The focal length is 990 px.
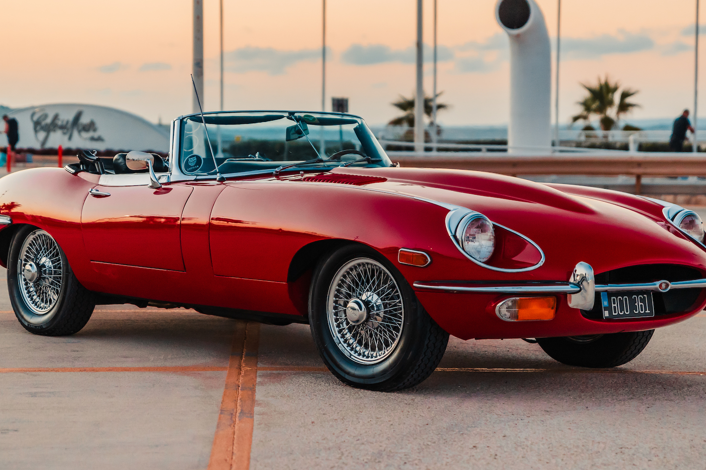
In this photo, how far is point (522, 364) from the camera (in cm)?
548

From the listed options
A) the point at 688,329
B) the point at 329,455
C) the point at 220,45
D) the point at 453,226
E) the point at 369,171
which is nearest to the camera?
the point at 329,455

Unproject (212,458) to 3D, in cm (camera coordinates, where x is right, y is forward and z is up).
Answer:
(-53, 372, -84)

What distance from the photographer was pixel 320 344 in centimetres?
489

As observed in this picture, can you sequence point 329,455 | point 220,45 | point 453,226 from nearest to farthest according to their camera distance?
point 329,455, point 453,226, point 220,45

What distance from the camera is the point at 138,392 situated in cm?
472

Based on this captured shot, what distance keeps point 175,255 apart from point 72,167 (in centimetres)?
143

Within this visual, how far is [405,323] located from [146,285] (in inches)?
73.9

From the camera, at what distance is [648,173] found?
768 inches

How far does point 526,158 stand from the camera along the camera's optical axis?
792 inches

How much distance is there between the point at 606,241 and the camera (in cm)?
463

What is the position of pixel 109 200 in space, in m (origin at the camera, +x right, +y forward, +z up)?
(-1.48, 5.98, 0.21)

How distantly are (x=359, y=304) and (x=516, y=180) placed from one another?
1181mm

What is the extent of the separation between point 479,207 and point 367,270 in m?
0.61

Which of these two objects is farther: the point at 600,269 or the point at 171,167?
the point at 171,167

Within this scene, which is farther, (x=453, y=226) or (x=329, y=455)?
(x=453, y=226)

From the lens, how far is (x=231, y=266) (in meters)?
5.19

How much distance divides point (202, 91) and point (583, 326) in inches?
689

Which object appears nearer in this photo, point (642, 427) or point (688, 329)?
point (642, 427)

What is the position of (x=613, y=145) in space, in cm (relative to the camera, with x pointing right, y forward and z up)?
(1123, 4264, 386)

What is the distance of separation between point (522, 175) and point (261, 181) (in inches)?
627

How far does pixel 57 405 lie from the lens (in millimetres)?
4448

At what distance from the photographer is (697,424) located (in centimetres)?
424
